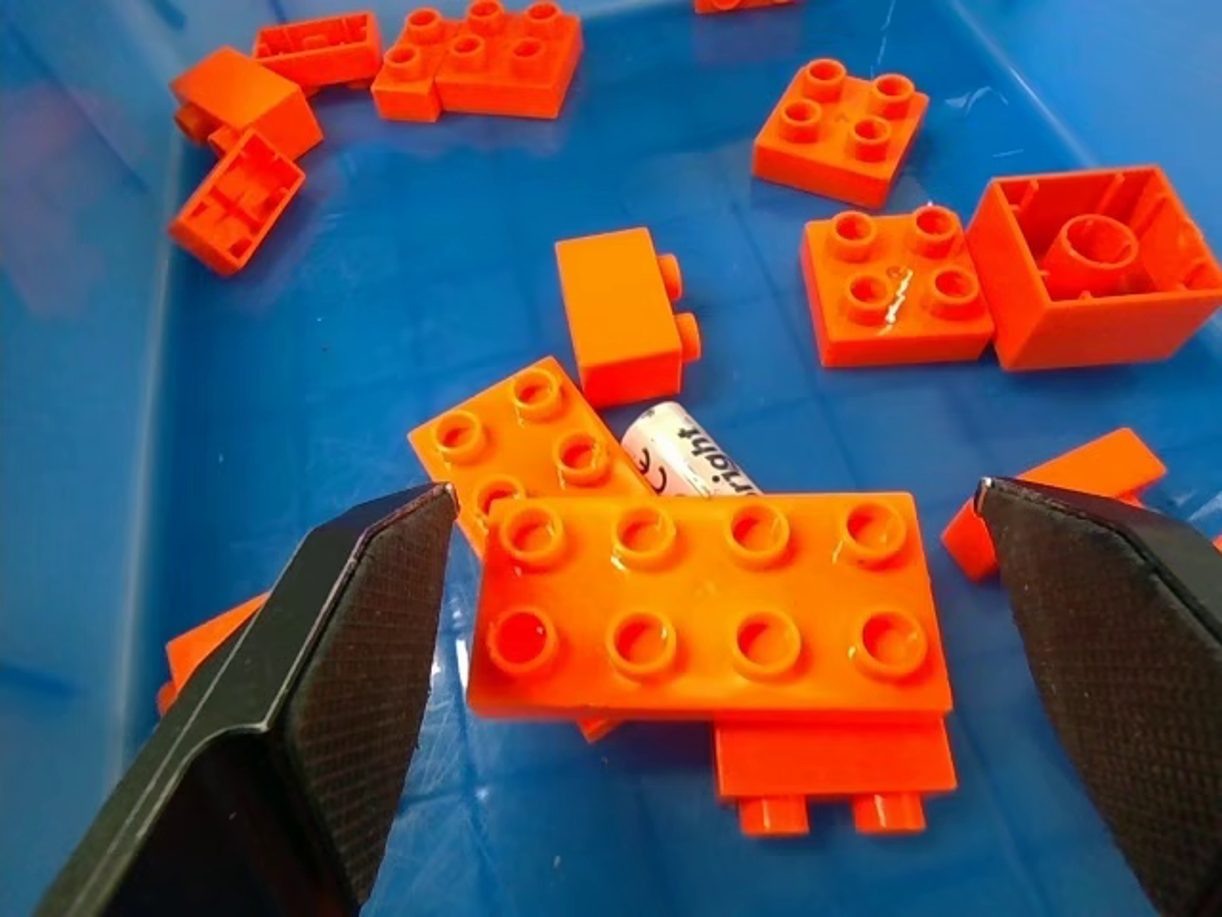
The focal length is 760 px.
**Question:** Give three numbers, x, y, z, in m: the position of the battery relative to the camera, with axes x right, y down, z forward.
**Answer:** (0.012, -0.001, 0.129)

